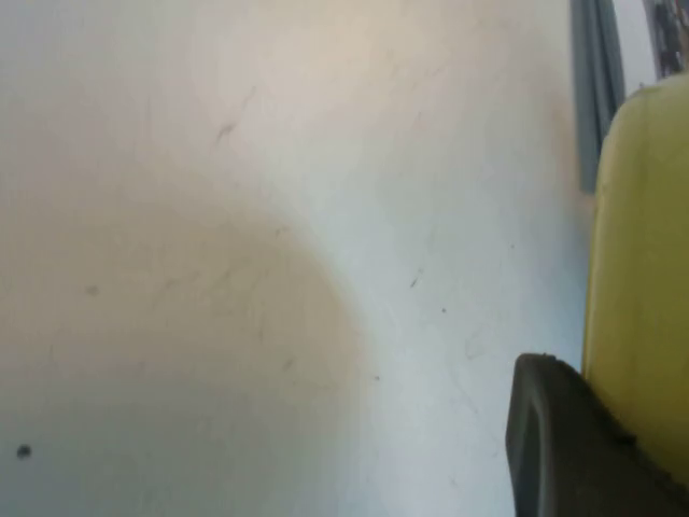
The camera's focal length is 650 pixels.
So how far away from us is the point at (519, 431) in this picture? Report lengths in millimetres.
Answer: 110 mm, roughly.
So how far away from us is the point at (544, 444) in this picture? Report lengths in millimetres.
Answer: 89 mm, roughly.
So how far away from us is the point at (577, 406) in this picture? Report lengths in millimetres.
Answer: 98 mm, roughly.
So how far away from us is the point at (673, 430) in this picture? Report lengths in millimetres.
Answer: 89 mm, roughly.
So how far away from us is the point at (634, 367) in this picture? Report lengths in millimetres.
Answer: 92 mm, roughly.
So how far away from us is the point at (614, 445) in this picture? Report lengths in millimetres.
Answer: 88 mm, roughly.
